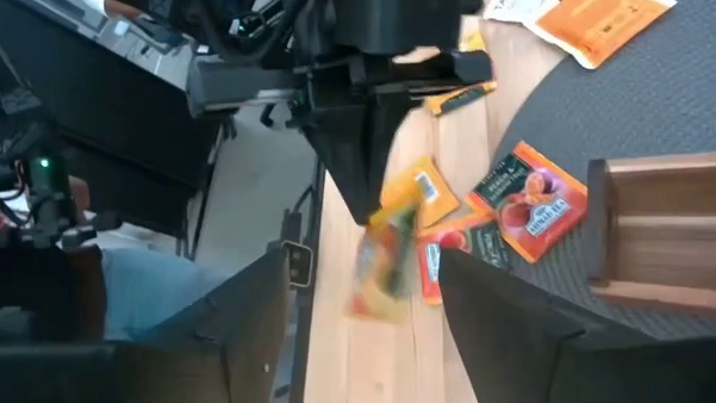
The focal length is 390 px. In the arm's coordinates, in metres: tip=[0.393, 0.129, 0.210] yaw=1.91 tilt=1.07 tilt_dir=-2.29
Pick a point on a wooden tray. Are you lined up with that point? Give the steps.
Wooden tray: at (651, 221)
Where the gripper would land if it went straight down: (569, 346)
Gap right in the image ≈ 0.065 m
Gap up in the image ≈ 0.065 m
Image right, in the arm's axes = (cos(yaw), sin(yaw)) = (cos(1.91), sin(1.91)) = (-0.333, 0.943)
Image up, in the arm's axes = (-sin(yaw), cos(yaw)) = (-0.943, -0.333)
Move = gap right × image right + gap up × image up = 0.065 × (-0.333, 0.943) + 0.065 × (-0.943, -0.333) = (-0.083, 0.040) m
Goal = tip + move = (0.393, 0.129) + (-0.083, 0.040) = (0.310, 0.169) m
Distance to move = √((-0.083)² + 0.040²) = 0.092 m
Lined up (within 0.02 m)? 0.092 ≥ 0.02, so no
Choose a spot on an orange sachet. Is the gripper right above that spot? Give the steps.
Orange sachet: at (595, 16)
Where the gripper would land if it went straight down: (569, 346)
Gap right in the image ≈ 0.086 m
Gap up in the image ≈ 0.233 m
Image right, in the arm's axes = (cos(yaw), sin(yaw)) = (cos(1.91), sin(1.91)) = (-0.333, 0.943)
Image up, in the arm's axes = (-sin(yaw), cos(yaw)) = (-0.943, -0.333)
Move = gap right × image right + gap up × image up = 0.086 × (-0.333, 0.943) + 0.233 × (-0.943, -0.333) = (-0.248, 0.004) m
Goal = tip + move = (0.393, 0.129) + (-0.248, 0.004) = (0.145, 0.133) m
Distance to move = √((-0.248)² + 0.004²) = 0.248 m
Lined up (within 0.02 m)? 0.248 ≥ 0.02, so no
